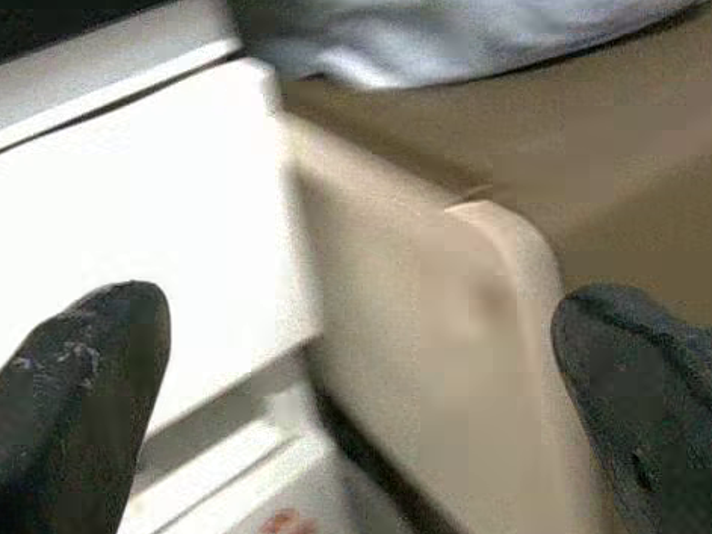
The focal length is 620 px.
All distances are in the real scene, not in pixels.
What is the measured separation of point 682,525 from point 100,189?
9.21 inches

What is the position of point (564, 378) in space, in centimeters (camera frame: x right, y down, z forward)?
(3.4, 1.8, 10.1)

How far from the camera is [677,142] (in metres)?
0.235

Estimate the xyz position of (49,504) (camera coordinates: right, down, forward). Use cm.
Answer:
(-3.0, 2.3, 5.7)

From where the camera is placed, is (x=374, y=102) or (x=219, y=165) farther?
(x=374, y=102)

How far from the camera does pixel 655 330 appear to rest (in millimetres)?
76

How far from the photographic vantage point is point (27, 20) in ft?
0.666

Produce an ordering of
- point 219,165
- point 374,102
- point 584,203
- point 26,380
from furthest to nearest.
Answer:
point 374,102, point 219,165, point 584,203, point 26,380

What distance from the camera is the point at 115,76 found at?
0.813 ft

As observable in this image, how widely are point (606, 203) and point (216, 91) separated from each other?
164 mm

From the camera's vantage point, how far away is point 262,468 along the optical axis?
45.9 cm

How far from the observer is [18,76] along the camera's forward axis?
0.726 ft

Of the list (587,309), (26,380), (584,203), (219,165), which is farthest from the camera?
(219,165)

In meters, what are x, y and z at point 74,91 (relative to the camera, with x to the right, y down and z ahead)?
(-0.112, -0.070, 0.240)

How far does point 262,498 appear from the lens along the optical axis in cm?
45.9

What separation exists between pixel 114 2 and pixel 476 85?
0.182 m

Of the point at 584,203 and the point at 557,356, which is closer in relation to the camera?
the point at 557,356

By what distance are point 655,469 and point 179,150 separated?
231 millimetres

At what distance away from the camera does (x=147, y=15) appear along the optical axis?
0.786 ft

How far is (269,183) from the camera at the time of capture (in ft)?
0.974

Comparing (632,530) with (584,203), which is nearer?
(632,530)

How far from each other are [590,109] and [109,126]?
208 millimetres

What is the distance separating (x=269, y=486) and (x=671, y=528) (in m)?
0.426
